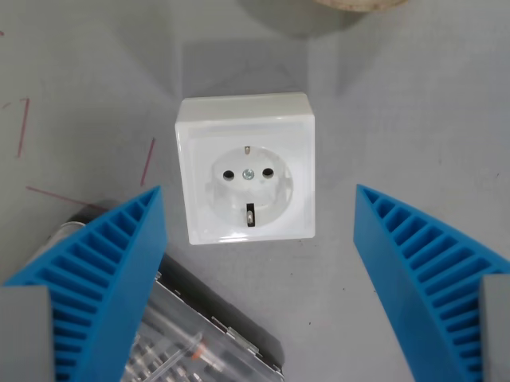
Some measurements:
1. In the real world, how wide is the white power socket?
5.9 centimeters
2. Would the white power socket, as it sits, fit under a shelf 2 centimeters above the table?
no
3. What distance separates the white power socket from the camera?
22.7 centimeters
